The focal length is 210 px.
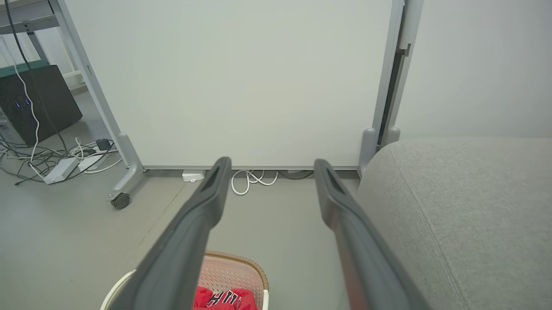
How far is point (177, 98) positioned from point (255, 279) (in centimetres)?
62.5

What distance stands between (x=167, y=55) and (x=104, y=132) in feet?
4.085

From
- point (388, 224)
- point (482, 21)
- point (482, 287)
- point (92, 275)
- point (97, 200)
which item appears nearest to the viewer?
point (482, 287)

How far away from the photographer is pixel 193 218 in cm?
7.2

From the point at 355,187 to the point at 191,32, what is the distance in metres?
0.775

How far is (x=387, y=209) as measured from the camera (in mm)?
356

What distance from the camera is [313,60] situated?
0.624 m

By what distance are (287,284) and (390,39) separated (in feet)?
2.363

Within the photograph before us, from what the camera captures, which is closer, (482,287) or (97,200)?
(482,287)

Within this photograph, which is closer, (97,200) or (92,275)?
(92,275)

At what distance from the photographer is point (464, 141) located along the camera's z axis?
1.332 ft

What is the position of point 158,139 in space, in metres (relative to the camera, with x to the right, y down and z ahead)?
(-0.466, -0.057, 0.840)

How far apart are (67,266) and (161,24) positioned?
79.6 cm

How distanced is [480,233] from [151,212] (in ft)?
2.983

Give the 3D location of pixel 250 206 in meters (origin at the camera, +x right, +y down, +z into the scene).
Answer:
(-0.088, 0.199, 0.784)

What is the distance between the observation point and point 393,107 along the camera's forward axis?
0.675 metres

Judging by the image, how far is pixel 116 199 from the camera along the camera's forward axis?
2.597ft

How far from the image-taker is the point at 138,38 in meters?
0.640

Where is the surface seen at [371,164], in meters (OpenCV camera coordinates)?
(0.222, 0.026, 0.482)

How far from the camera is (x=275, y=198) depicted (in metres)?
0.814

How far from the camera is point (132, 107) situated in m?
0.774

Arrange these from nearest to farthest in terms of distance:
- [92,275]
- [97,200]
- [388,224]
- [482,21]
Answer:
[388,224], [482,21], [92,275], [97,200]

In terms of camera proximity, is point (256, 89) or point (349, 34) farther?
point (256, 89)
